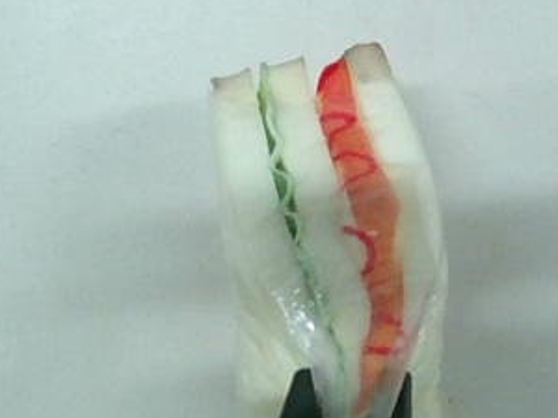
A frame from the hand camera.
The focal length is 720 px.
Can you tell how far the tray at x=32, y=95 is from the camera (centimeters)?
around 24.9cm

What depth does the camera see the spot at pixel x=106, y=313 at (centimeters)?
around 26.0cm

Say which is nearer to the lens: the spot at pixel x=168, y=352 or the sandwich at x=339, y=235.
the sandwich at x=339, y=235

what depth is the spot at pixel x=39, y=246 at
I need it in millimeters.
around 257mm

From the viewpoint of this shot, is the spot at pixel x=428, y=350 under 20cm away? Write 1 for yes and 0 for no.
1

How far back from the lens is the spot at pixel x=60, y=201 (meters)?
around 0.255m

